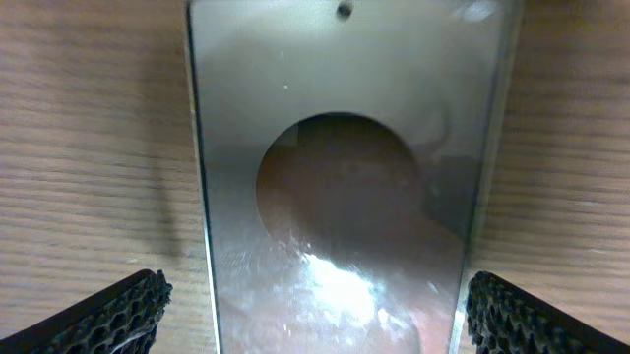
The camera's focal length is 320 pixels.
Compute the distance along the gripper's forward axis from the finger tips to the phone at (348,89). [centimetres]
1.9

pointing line of jaws within 3.8 centimetres of the phone
(Y/N)
N.

